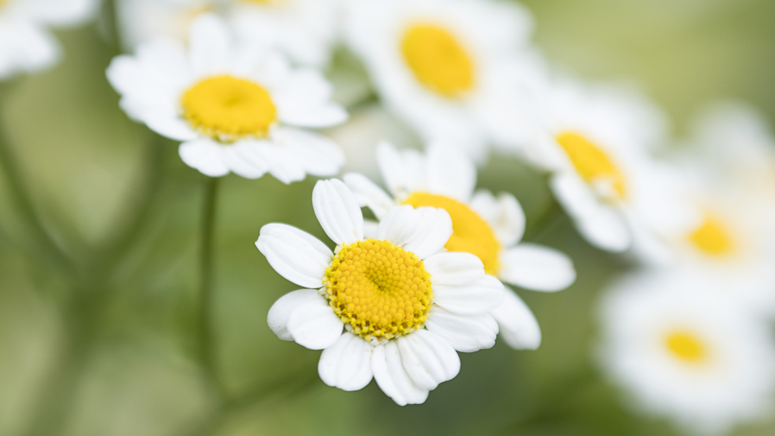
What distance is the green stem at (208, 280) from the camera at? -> 7.9 cm
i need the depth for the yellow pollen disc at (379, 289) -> 6.8 cm
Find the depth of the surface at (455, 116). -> 10.1 cm
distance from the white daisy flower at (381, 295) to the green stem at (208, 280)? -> 1.8 cm
